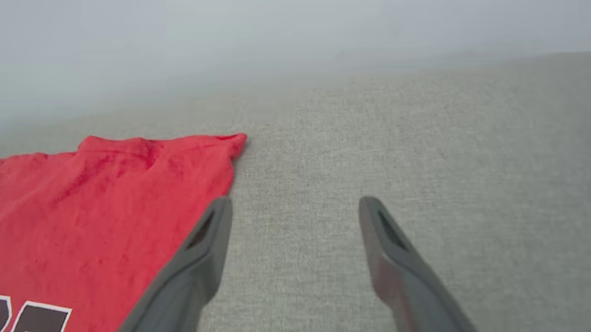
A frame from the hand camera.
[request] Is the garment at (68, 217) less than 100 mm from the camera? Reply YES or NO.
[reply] NO.
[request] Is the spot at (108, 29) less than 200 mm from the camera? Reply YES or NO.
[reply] NO.
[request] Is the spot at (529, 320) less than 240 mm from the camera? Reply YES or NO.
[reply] YES.
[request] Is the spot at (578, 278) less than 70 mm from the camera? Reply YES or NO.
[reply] NO.
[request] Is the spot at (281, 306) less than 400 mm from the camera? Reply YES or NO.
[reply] YES.
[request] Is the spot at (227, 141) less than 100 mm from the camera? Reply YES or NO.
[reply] NO.
